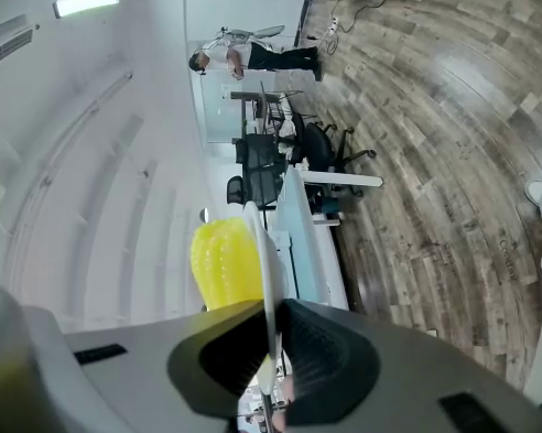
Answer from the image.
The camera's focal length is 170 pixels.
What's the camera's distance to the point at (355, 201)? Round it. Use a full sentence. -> The camera sees the point at (355, 201) at a depth of 1.5 meters.
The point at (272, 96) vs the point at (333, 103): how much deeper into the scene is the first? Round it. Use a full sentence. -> How much farther the point at (272, 96) is than the point at (333, 103) from the camera: 1.6 meters.
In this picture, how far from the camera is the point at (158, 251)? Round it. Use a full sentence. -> The camera sees the point at (158, 251) at a depth of 4.2 meters.
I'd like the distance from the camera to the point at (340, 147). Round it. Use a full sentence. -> In camera coordinates, the point at (340, 147) has a depth of 1.5 meters.
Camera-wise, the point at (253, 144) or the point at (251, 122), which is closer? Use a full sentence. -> For the point at (253, 144) versus the point at (251, 122), closer to the camera is the point at (253, 144).
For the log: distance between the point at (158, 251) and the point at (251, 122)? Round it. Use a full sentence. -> Measured point to point, the point at (158, 251) and the point at (251, 122) are 4.2 meters apart.
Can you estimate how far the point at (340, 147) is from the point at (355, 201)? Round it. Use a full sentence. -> Going straight from the point at (355, 201) to the point at (340, 147) covers 0.5 meters.
